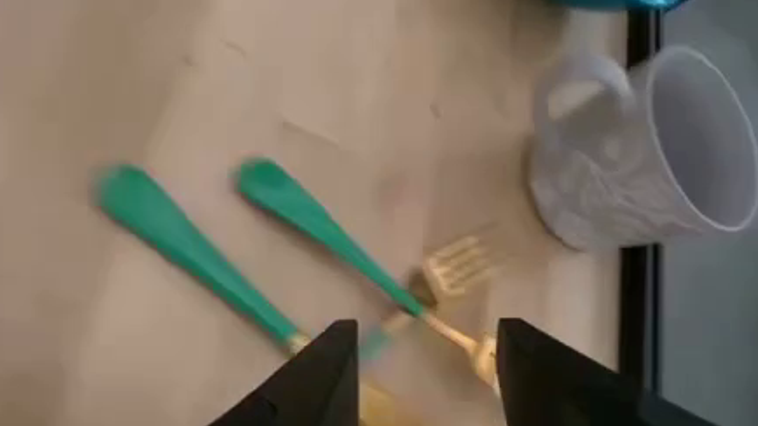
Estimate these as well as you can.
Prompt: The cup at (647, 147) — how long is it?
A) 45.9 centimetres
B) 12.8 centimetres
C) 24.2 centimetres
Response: B

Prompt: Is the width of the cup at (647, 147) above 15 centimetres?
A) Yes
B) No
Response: B

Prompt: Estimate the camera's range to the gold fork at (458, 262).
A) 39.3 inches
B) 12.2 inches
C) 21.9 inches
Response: B

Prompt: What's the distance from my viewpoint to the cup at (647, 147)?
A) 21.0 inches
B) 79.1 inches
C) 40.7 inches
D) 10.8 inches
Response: D

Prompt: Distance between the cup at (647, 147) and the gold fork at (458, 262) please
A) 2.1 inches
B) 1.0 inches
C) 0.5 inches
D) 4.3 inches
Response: D

